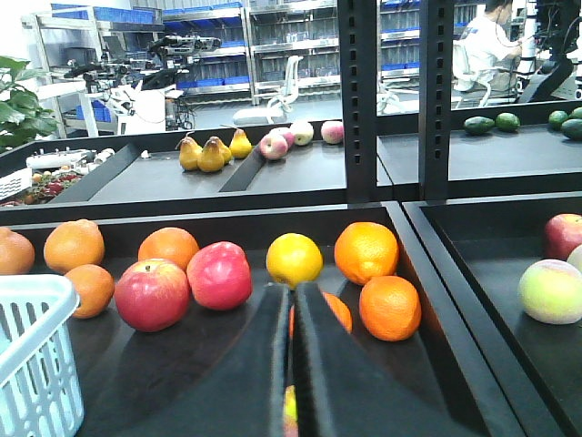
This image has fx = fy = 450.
Operator: Which object, the spot at (14, 228) or the spot at (265, 174), has more distance to the camera?
Robot: The spot at (265, 174)
Operator: the depth at the spot at (509, 360)?
Robot: Approx. 409 mm
Operator: Between the spot at (437, 88) and the spot at (503, 149), how much farther out is the latter?
Robot: Approx. 541 mm
